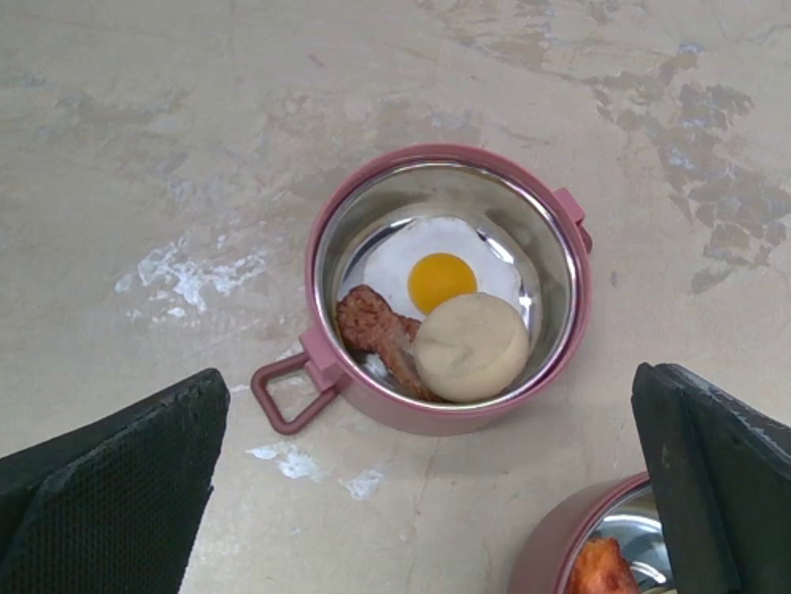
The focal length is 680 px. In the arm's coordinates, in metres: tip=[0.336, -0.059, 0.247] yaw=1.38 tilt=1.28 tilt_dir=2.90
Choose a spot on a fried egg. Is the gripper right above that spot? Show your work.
Fried egg: pixel (432, 264)
Spot straight below the gripper: (380, 494)
Gap right in the picture ≈ 0.022 m
Gap up in the picture ≈ 0.125 m
Picture right, in the arm's axes = (cos(yaw), sin(yaw)) = (cos(1.38), sin(1.38)) = (0.190, 0.982)
Picture up, in the arm's axes = (-sin(yaw), cos(yaw)) = (-0.982, 0.190)
Move = gap right × picture right + gap up × picture up = 0.022 × (0.190, 0.982) + 0.125 × (-0.982, 0.190) = (-0.119, 0.045) m
New position = tip + move = (0.336, -0.059) + (-0.119, 0.045) = (0.217, -0.014) m
Distance to move = √((-0.119)² + 0.045²) = 0.127 m
Lined up (within 0.02 m)? 0.127 ≥ 0.02, so no
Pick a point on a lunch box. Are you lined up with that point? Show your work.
Lunch box: pixel (437, 178)
Spot straight below the gripper: (380, 494)
Gap right in the picture ≈ 0.020 m
Gap up in the picture ≈ 0.162 m
Picture right, in the arm's axes = (cos(yaw), sin(yaw)) = (cos(1.38), sin(1.38)) = (0.190, 0.982)
Picture up, in the arm's axes = (-sin(yaw), cos(yaw)) = (-0.982, 0.190)
Move = gap right × picture right + gap up × picture up = 0.020 × (0.190, 0.982) + 0.162 × (-0.982, 0.190) = (-0.155, 0.050) m
New position = tip + move = (0.336, -0.059) + (-0.155, 0.050) = (0.181, -0.009) m
Distance to move = √((-0.155)² + 0.050²) = 0.163 m
Lined up (within 0.02 m)? 0.163 ≥ 0.02, so no
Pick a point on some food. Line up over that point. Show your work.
Food: pixel (470, 348)
Spot straight below the gripper: (380, 494)
Gap right in the picture ≈ 0.037 m
Gap up in the picture ≈ 0.062 m
Picture right, in the arm's axes = (cos(yaw), sin(yaw)) = (cos(1.38), sin(1.38)) = (0.190, 0.982)
Picture up, in the arm's axes = (-sin(yaw), cos(yaw)) = (-0.982, 0.190)
Move = gap right × picture right + gap up × picture up = 0.037 × (0.190, 0.982) + 0.062 × (-0.982, 0.190) = (-0.054, 0.048) m
New position = tip + move = (0.336, -0.059) + (-0.054, 0.048) = (0.282, -0.011) m
Distance to move = √((-0.054)² + 0.048²) = 0.072 m
Lined up before moving (within 0.02 m)? 0.072 ≥ 0.02, so no
